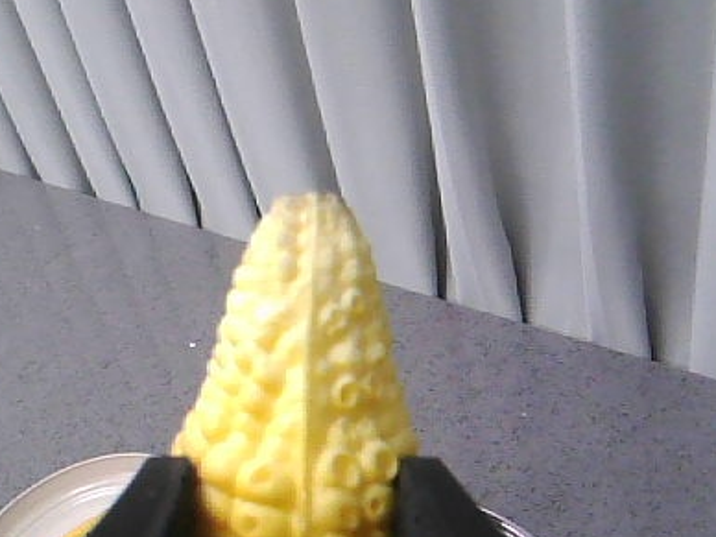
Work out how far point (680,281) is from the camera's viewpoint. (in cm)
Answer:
Roughly 71.0 centimeters
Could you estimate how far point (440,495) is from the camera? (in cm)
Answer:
Roughly 10.4 centimeters
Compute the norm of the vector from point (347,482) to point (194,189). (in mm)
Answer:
Roughly 1052 millimeters
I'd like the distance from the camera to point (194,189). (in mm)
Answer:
Roughly 1129 millimeters
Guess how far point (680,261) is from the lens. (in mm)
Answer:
Roughly 702 millimeters
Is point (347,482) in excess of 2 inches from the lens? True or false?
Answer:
True
